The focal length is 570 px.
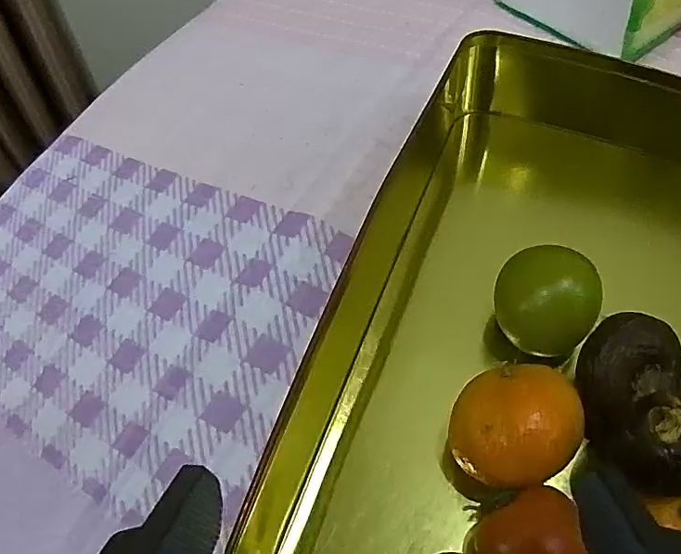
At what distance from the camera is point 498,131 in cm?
25.6

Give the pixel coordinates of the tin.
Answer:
(377, 286)

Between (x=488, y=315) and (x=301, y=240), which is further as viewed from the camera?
(x=301, y=240)

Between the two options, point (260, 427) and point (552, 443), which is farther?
point (260, 427)

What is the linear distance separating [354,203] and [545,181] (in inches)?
3.27

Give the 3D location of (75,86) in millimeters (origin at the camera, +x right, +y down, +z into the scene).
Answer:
(-522, -375, 995)

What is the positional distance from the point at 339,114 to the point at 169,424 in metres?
0.168

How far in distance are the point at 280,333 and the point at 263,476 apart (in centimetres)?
8.2

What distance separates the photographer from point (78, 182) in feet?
0.901

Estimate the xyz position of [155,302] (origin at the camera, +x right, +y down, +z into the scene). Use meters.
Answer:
(-0.076, 0.009, 0.227)

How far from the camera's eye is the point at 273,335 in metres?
0.211

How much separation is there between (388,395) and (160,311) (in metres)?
0.098

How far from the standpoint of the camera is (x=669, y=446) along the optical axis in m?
0.127

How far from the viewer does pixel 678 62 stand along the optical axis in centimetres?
29.0

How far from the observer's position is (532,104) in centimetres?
24.8

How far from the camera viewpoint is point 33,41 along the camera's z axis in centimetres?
86.6

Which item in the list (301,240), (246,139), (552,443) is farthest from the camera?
(246,139)

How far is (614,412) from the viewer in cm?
15.2
